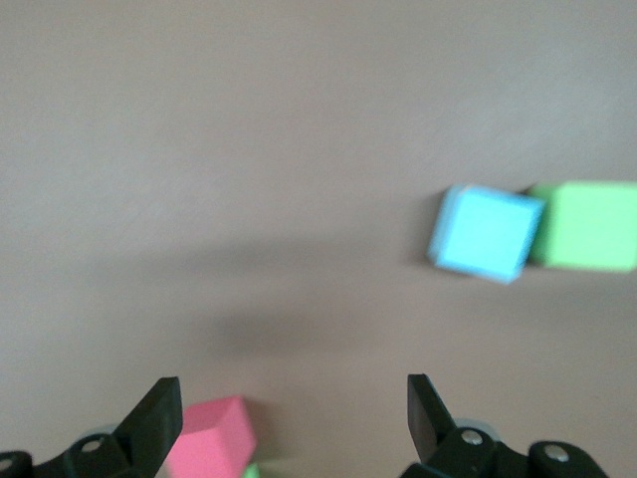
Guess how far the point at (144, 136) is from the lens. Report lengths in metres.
~0.387 m
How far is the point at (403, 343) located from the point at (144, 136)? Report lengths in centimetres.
~32.9 cm
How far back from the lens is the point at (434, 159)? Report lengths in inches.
~13.7 in
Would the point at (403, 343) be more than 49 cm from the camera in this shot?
no
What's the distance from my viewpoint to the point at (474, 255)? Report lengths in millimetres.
~295 mm
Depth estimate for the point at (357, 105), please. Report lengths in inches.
~13.8 in
